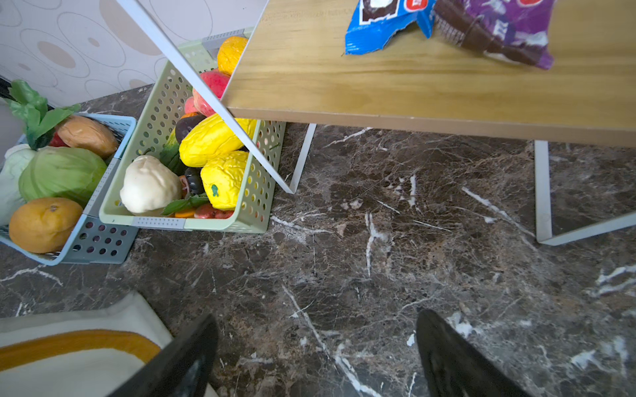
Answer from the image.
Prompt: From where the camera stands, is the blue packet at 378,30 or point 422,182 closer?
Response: The blue packet at 378,30

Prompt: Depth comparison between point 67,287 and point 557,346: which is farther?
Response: Point 67,287

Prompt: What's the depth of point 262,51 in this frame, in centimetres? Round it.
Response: 18 centimetres

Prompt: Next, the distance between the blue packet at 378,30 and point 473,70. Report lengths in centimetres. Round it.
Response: 6 centimetres

